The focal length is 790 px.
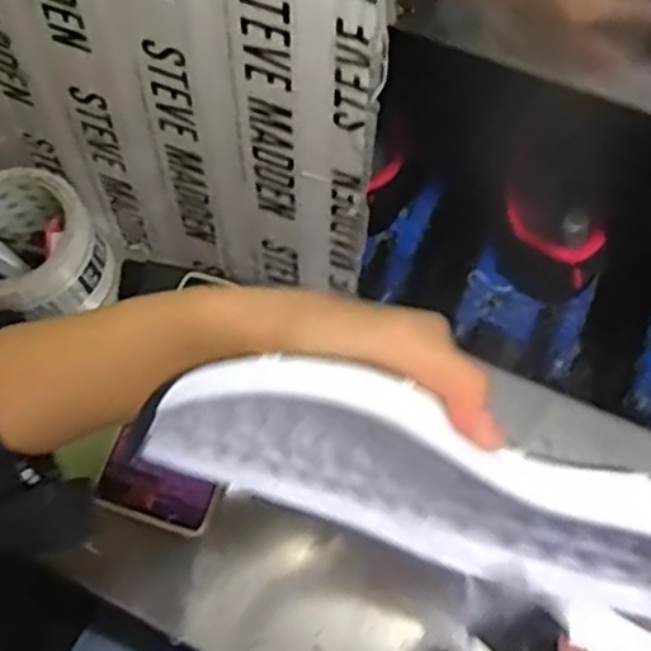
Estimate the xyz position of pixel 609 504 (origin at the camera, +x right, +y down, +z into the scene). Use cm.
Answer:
(11.2, 7.0, 31.6)

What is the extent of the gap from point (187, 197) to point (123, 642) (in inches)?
13.47

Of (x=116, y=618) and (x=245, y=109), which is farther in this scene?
(x=116, y=618)

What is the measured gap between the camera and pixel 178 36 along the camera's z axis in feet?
1.288

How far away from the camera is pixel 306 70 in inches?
14.55

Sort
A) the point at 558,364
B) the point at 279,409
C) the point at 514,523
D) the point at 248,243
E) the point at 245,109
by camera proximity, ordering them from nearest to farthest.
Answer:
the point at 279,409, the point at 514,523, the point at 245,109, the point at 248,243, the point at 558,364

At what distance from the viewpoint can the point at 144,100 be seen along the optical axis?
0.447m

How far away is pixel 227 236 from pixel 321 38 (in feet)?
0.680

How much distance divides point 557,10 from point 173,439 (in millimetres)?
306

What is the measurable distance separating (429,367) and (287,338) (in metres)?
0.055

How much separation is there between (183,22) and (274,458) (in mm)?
215

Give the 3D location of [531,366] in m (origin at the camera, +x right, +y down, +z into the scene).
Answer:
(0.154, 0.030, 0.593)

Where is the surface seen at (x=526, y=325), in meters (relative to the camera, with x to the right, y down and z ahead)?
(0.154, 0.000, 0.605)

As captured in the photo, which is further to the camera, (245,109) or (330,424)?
(245,109)

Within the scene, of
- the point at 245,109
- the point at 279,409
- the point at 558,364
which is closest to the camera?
the point at 279,409

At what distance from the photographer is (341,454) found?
0.340m

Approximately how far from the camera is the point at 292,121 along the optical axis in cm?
40.5

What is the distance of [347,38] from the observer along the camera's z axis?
1.121 ft

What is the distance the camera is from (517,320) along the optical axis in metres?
0.607

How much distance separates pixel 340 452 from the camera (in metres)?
0.339

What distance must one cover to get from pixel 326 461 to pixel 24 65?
1.017 feet

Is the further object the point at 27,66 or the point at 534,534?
the point at 27,66

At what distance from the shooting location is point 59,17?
42.5 cm
